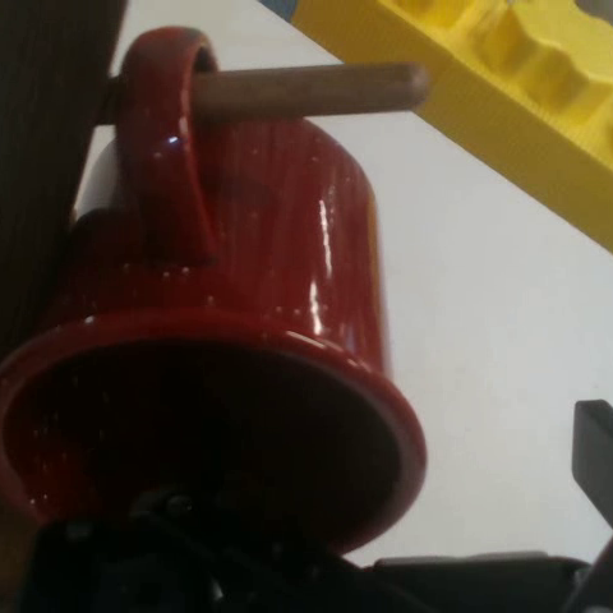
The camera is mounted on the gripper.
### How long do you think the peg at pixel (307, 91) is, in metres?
0.045 metres

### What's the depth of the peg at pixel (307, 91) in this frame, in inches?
5.8 inches

